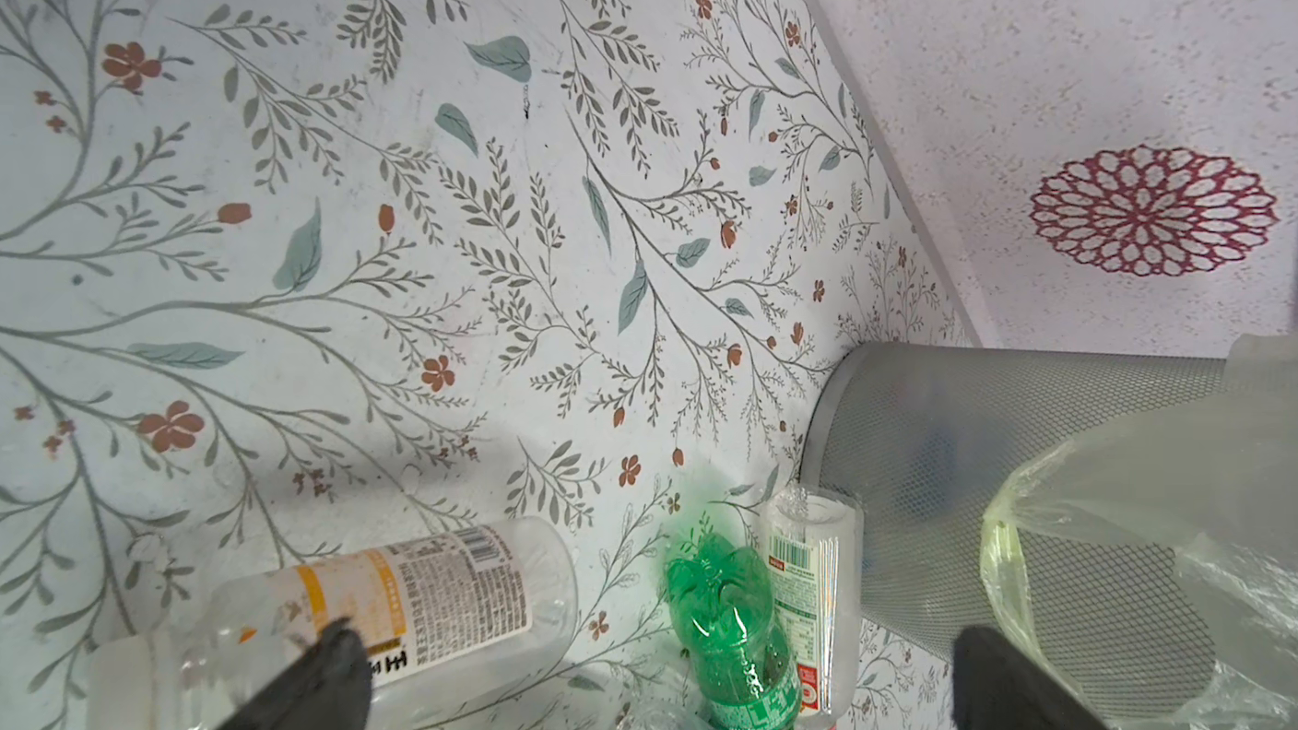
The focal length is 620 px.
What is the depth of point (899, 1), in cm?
46.5
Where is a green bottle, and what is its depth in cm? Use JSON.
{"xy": [717, 577], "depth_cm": 34.8}
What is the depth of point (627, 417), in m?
0.343
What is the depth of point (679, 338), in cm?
36.9
